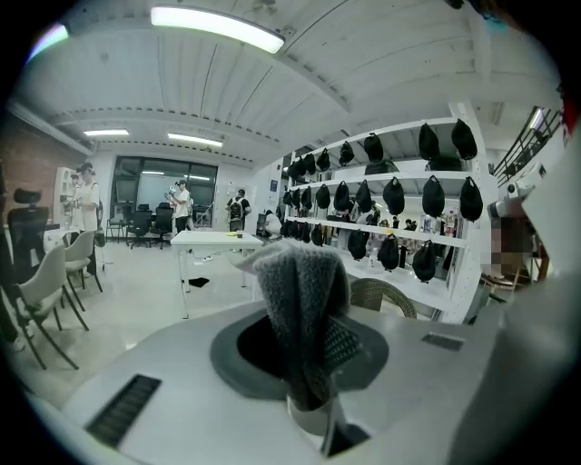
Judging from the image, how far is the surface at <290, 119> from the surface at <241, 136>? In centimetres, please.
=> 116
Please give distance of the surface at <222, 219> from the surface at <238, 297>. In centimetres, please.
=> 323
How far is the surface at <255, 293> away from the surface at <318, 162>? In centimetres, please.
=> 159
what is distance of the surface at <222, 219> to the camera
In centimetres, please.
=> 408
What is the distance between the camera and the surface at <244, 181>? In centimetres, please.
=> 444
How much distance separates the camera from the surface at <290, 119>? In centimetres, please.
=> 217
